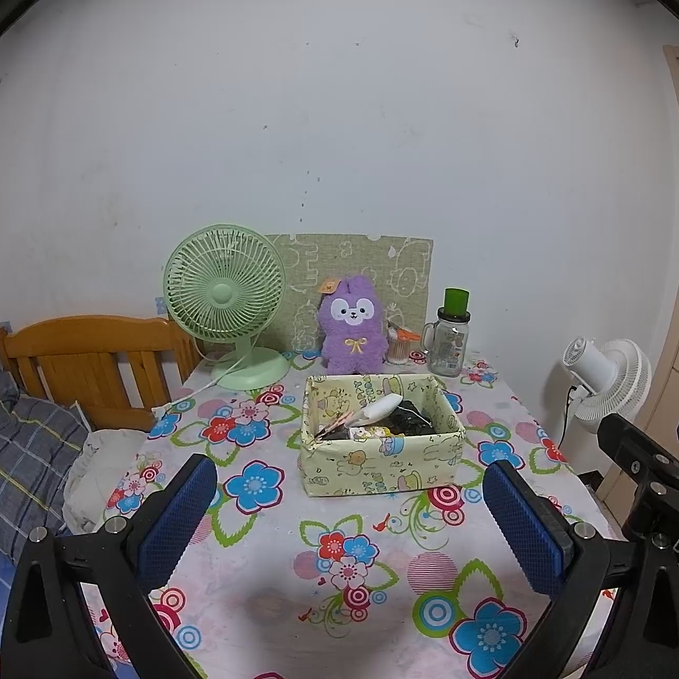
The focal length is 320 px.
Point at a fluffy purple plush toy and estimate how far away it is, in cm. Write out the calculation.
Pixel: (352, 329)
Edges: (322, 329), (384, 322)
Size in the image = √((384 - 322)² + (329 - 322)²) = 62 px
Actual size ≈ 13.5 cm
Distance = focal length × actual size / size in the image = 320 × 13.5 / 62 = 69.7 cm
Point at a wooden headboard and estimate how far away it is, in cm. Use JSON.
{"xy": [94, 355], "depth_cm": 72.6}
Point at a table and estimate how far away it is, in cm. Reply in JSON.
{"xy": [292, 575], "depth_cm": 29.1}
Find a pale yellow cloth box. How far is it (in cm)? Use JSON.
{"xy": [381, 444], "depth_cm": 35.2}
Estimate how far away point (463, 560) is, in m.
0.304
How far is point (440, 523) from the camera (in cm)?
35.7
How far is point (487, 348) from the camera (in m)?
0.827
